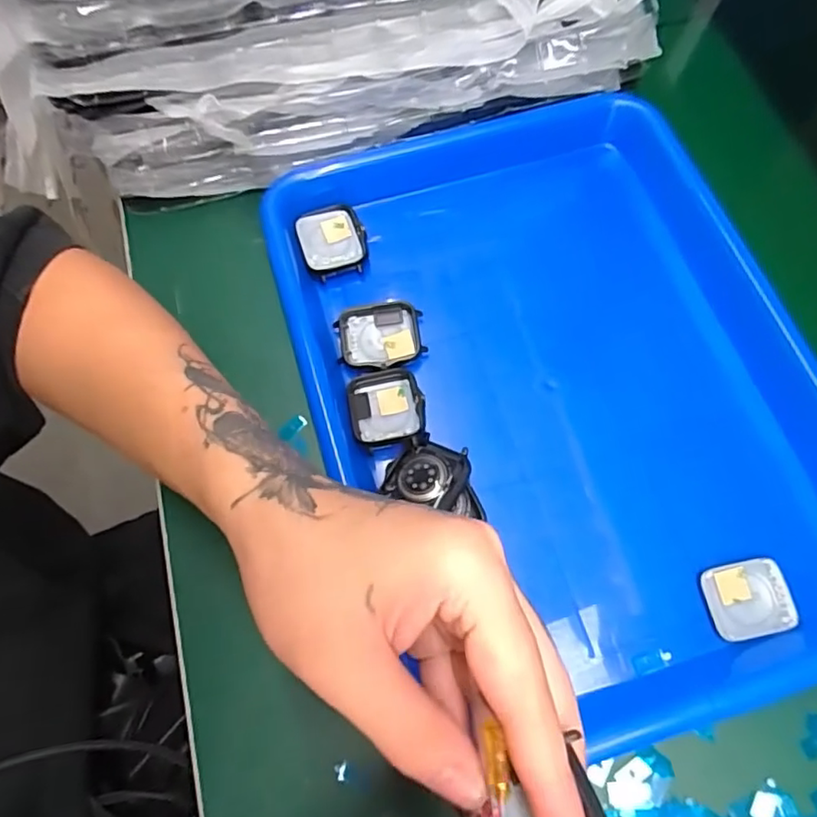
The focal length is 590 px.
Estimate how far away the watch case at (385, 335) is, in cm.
32.5
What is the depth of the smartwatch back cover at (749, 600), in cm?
27.6
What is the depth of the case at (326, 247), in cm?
34.6
